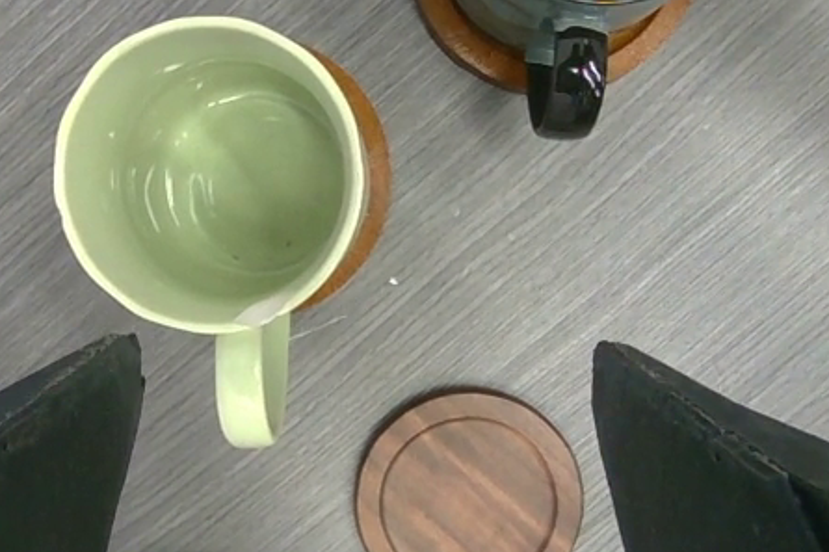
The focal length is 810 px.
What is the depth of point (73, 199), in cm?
22.8
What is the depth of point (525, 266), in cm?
31.8
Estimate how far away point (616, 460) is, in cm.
13.3
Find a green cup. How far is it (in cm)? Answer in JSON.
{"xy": [209, 170], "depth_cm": 30.7}
